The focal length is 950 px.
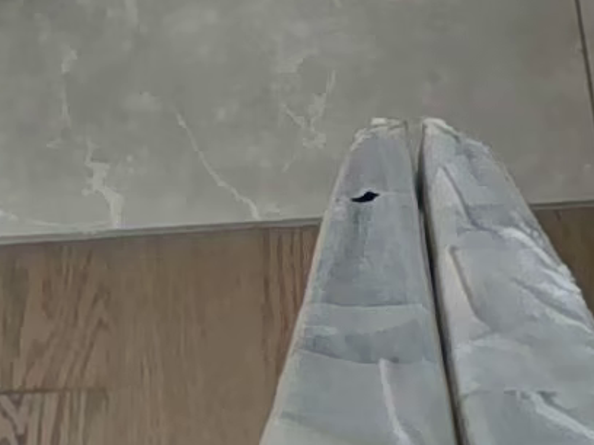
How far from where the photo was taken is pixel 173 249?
2.673 ft

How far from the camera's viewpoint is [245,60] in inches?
34.07

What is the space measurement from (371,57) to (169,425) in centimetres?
36.8

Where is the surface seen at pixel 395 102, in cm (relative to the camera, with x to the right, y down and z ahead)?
(8.8, -10.6, 84.4)

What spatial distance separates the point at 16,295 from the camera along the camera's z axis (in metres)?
0.81

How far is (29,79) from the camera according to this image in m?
0.87

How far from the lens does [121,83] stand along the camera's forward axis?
0.87 m

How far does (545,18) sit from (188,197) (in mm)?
365

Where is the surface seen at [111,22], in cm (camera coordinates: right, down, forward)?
(-17.2, -18.6, 88.5)

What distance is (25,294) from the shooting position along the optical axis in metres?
0.81

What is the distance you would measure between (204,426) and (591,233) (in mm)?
362

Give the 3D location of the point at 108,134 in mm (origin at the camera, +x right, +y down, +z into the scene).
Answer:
(-168, -78, 850)

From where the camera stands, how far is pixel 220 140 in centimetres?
84.4

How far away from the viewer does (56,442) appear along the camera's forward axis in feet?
2.53

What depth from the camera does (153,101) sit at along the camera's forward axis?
858mm

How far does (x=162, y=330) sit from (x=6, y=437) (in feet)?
0.49
